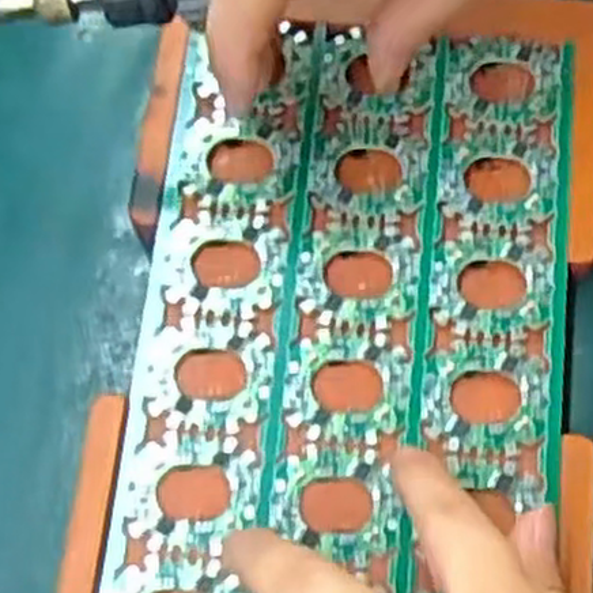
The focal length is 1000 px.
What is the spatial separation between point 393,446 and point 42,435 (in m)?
0.102

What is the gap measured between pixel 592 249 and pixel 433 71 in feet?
0.249

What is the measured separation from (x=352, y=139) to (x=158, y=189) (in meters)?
0.061

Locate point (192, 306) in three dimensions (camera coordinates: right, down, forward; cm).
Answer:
(-3.0, 0.3, 29.5)

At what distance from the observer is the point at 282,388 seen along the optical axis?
285mm

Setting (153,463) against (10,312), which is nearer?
(153,463)

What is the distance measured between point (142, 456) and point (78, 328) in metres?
0.050

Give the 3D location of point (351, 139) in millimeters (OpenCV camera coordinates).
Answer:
(17, -48, 311)

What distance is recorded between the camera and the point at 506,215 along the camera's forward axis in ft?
0.974

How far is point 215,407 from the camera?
0.283 meters

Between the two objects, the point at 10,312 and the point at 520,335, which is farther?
the point at 10,312

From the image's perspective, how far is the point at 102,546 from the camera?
0.885 ft

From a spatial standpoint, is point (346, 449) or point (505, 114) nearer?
point (346, 449)

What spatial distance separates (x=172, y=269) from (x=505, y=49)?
0.126m

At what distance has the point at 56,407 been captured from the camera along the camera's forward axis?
11.73 inches

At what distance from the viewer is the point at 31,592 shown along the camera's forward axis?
0.911 feet

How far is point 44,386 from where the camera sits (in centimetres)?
30.0

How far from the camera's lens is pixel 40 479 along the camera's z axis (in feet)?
0.951

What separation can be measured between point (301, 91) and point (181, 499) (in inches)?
5.20

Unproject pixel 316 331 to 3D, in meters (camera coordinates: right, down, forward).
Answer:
(0.006, 0.010, 0.290)

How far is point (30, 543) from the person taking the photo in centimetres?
28.3
